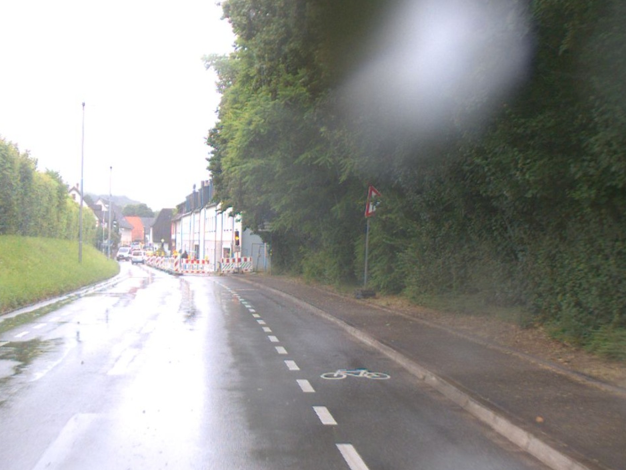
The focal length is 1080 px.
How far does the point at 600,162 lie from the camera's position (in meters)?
12.6

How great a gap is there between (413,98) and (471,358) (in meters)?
7.24

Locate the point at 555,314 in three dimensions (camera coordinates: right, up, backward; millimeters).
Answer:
(3653, -1140, -16543)

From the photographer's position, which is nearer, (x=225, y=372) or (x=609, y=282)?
(x=225, y=372)

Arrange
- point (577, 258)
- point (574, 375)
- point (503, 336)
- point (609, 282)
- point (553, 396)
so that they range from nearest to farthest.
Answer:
point (553, 396)
point (574, 375)
point (609, 282)
point (577, 258)
point (503, 336)

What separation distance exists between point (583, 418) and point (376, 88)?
1008 cm

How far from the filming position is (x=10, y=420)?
29.4ft

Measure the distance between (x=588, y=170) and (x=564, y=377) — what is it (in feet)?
7.69

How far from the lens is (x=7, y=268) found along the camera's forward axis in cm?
3148

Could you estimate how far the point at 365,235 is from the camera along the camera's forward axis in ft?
102

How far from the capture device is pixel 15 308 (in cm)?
2471

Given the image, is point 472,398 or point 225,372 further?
point 225,372

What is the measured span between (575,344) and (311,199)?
85.7 feet

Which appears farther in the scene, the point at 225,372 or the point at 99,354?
the point at 99,354

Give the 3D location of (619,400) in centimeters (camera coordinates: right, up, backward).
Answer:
(282, -145, -1015)

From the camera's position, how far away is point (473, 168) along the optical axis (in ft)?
60.4

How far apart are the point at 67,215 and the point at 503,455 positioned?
241 feet

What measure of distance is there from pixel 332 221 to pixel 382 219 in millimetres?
5770

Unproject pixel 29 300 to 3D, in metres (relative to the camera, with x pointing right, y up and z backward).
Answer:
(-7.16, -1.57, -26.77)

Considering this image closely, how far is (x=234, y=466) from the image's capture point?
24.2 ft

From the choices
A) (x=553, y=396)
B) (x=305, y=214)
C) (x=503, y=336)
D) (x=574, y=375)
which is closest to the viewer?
(x=553, y=396)

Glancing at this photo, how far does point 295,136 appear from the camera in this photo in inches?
1238

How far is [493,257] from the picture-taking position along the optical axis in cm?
1920
